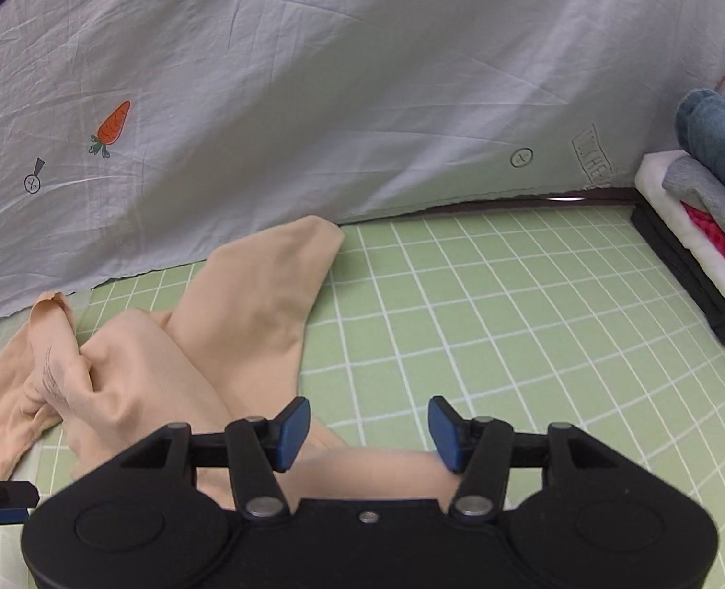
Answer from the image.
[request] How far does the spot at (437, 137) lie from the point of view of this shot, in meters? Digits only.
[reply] 0.333
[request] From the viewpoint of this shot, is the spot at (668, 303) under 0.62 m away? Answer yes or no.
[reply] Yes
